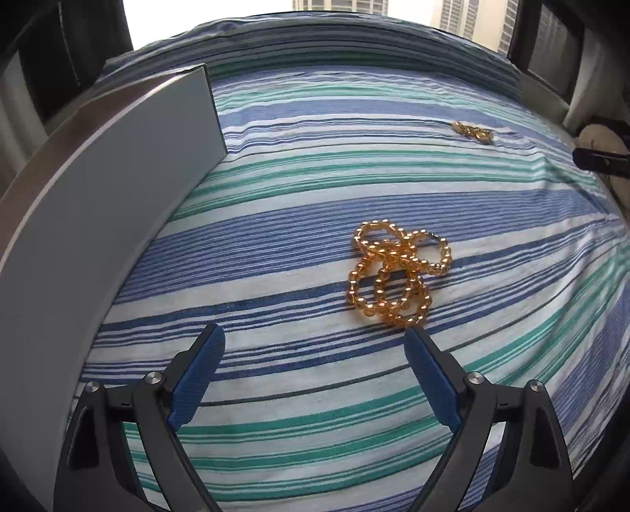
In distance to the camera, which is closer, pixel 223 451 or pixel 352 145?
pixel 223 451

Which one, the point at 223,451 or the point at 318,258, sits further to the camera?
the point at 318,258

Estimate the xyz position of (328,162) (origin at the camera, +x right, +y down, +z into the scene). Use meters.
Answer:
(0.014, -0.088, 0.207)

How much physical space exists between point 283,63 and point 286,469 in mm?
594

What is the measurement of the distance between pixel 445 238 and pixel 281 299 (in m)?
0.126

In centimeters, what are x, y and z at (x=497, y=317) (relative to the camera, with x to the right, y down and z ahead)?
(12.9, 4.0, 13.1)

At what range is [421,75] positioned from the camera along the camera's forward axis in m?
0.387

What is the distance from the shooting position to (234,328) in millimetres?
134

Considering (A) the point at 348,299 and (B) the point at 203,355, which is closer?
(B) the point at 203,355

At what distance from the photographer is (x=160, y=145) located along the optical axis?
0.453ft

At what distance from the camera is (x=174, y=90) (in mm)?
123

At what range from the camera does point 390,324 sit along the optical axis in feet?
0.440

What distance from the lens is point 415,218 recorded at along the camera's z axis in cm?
17.4

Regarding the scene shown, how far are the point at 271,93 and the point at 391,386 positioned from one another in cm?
38.7

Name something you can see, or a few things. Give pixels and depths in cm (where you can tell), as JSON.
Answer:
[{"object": "striped bed sheet", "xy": [299, 185], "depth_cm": 19.2}, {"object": "amber bead necklace", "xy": [398, 273]}]

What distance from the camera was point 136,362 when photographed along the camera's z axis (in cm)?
11.8

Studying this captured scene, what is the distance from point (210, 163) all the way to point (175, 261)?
3.96 inches

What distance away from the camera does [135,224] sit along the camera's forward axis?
0.471 feet
